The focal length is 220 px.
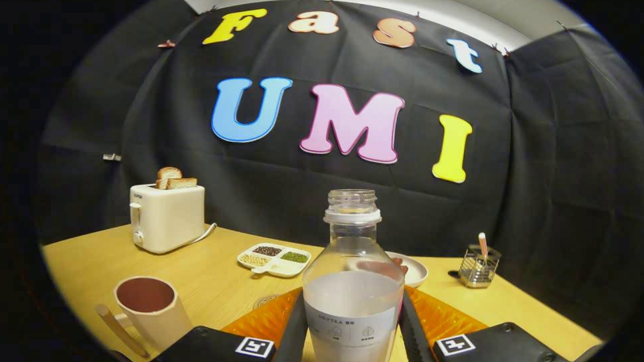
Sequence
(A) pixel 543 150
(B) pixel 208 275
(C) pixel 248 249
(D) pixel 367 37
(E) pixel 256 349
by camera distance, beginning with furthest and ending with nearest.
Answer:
(D) pixel 367 37, (A) pixel 543 150, (C) pixel 248 249, (B) pixel 208 275, (E) pixel 256 349

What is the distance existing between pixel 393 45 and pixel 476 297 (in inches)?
42.83

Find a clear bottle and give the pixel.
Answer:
[353,296]

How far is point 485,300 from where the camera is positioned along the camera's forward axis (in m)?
0.290

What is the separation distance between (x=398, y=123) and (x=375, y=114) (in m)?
0.092

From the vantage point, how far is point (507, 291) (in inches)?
11.92

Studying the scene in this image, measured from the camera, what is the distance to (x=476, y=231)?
2.407 feet

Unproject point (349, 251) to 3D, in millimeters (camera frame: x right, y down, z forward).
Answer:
(14, 43, 111)

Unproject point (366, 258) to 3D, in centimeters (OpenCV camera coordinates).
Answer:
(2.3, 4.7, 10.7)

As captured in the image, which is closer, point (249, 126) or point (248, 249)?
point (248, 249)

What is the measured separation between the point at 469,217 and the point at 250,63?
119.0 centimetres

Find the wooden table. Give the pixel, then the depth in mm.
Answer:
(217,282), 330 mm

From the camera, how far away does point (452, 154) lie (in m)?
0.741

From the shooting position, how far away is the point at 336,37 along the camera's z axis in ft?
2.532

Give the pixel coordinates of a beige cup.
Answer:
[150, 313]

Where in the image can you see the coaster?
(267, 298)

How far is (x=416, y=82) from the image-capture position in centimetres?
75.4

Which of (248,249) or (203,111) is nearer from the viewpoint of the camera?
(248,249)

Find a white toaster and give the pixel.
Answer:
(167, 216)

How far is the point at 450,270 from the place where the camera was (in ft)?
1.543

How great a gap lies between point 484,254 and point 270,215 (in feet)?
2.239

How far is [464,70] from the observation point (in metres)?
0.745

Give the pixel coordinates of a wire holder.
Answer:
[479,267]
